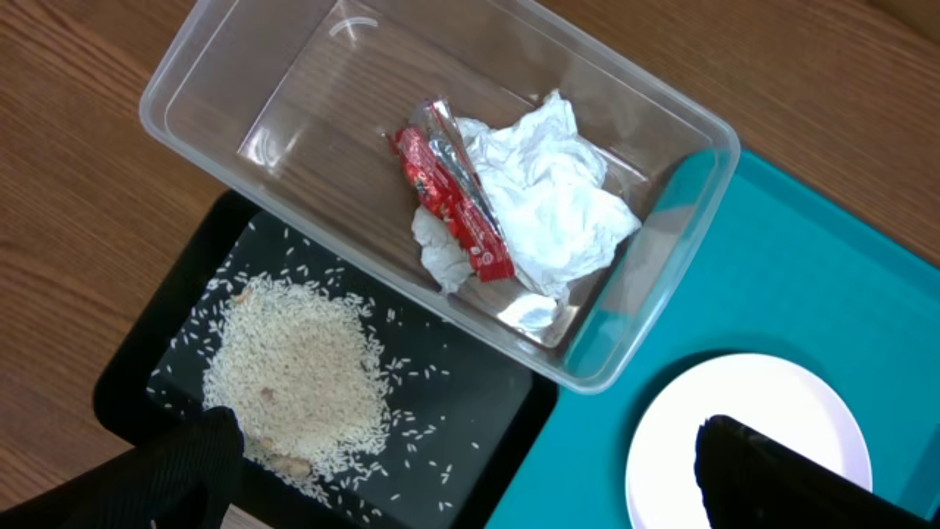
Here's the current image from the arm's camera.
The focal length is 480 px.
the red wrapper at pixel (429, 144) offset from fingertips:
left 3 centimetres, up 0 centimetres and forward 25 centimetres
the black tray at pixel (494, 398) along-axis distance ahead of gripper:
21 centimetres
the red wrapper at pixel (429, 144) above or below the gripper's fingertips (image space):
above
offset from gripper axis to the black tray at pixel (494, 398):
right 2 centimetres and down 18 centimetres
